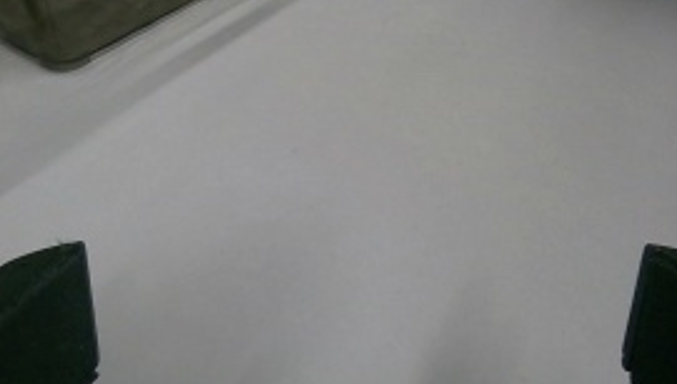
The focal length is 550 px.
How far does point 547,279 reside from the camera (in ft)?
0.568

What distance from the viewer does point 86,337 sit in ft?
0.254

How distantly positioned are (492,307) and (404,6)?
178 millimetres

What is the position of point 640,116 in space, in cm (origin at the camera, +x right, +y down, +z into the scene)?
(13.3, -3.3, 24.8)

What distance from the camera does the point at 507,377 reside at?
0.146 metres

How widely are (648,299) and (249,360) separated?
0.092 metres

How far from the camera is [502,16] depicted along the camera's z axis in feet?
0.965

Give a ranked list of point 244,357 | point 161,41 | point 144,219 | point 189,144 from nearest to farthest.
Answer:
point 244,357, point 144,219, point 189,144, point 161,41

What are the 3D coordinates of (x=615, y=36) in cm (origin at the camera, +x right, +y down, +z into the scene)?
(14.6, -8.2, 30.0)

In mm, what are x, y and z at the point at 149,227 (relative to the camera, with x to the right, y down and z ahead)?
(-57, 11, 161)

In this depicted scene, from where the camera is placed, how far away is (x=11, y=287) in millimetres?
66

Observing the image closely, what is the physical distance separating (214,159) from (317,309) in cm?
6.7

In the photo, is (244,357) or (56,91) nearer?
(244,357)

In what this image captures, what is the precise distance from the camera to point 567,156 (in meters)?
0.219

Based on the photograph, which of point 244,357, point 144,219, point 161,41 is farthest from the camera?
point 161,41

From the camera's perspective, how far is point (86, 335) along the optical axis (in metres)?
0.077

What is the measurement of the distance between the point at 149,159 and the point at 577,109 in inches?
7.12

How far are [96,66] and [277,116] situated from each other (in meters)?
0.074

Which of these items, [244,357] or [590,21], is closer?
[244,357]

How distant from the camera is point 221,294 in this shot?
149mm

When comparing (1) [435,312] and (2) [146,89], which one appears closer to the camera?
(1) [435,312]

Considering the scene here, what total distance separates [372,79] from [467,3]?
98 mm

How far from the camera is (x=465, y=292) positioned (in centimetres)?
16.4
